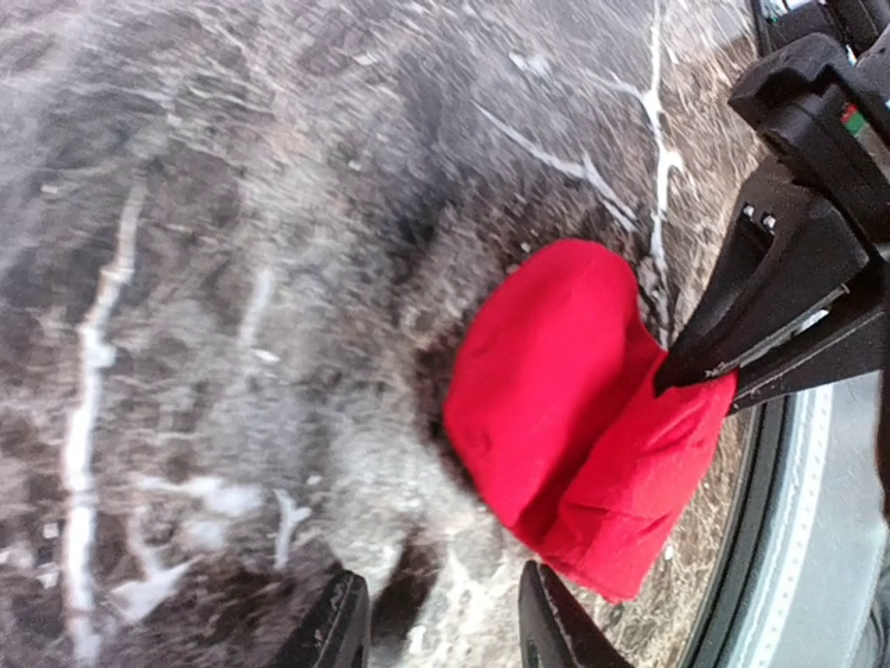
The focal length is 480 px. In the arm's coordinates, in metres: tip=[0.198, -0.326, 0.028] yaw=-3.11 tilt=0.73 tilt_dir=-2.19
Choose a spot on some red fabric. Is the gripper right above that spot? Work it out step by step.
Red fabric: pixel (588, 465)
Going straight down, the gripper lands at: (407, 561)
Gap right in the image ≈ 0.045 m
Gap up in the image ≈ 0.021 m
Image right, in the arm's axes = (cos(yaw), sin(yaw)) = (cos(-3.11), sin(-3.11)) = (-1.000, -0.032)
Image up, in the arm's axes = (-sin(yaw), cos(yaw)) = (0.032, -1.000)
Move = gap right * image right + gap up * image up = 0.045 * (-1.000, -0.032) + 0.021 * (0.032, -1.000) = (-0.044, -0.022) m
New position = tip + move = (0.198, -0.326) + (-0.044, -0.022) = (0.154, -0.348) m
Distance to move = sqrt((-0.044)^2 + (-0.022)^2) = 0.049 m
Lined up (within 0.02 m)? 0.049 >= 0.02, so no
